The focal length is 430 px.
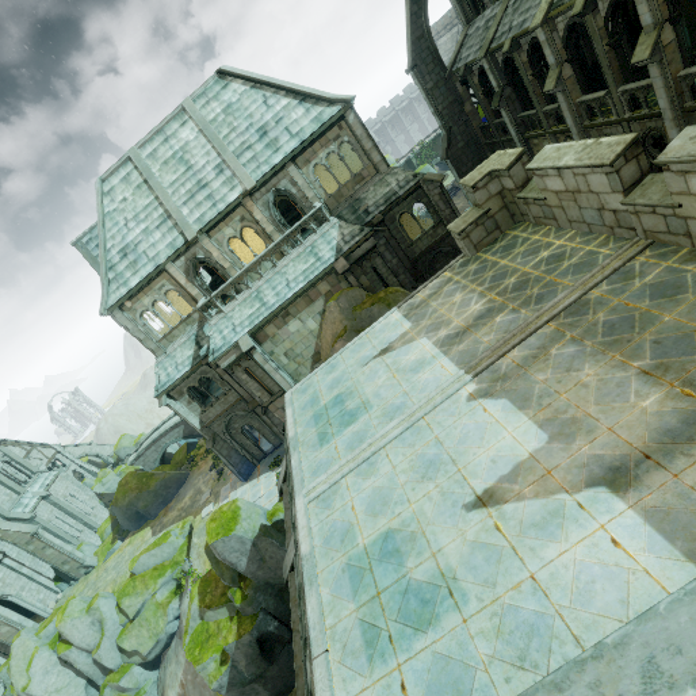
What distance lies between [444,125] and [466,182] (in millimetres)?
24957

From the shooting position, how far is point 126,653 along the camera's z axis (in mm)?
28079

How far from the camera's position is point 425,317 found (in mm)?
11607

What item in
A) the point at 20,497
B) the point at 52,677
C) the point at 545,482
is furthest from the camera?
the point at 20,497

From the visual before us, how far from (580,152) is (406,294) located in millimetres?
13957

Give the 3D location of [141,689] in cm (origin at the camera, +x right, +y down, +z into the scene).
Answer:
(-1377, 2281, 2786)

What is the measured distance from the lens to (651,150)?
68.8ft

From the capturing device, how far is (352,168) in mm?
33783

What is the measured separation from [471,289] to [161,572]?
29063 millimetres

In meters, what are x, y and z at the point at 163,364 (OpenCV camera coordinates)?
(-11.70, 1.14, 27.64)

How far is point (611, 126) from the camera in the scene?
2204cm

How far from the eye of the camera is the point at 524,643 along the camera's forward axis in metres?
4.44

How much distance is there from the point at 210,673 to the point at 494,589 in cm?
1935

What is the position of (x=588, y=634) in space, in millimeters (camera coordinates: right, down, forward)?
(2419, 2887, 4157)

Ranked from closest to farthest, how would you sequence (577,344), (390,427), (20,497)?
(577,344)
(390,427)
(20,497)

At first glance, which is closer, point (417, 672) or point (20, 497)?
point (417, 672)

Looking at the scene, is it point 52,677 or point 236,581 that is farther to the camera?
point 52,677

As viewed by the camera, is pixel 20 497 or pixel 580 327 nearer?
pixel 580 327

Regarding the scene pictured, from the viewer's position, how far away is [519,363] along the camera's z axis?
25.9 feet

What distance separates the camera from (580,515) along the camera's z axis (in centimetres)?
511

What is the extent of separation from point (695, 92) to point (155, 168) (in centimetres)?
2720

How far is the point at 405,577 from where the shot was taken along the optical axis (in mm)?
5969

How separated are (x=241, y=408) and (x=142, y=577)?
528 inches
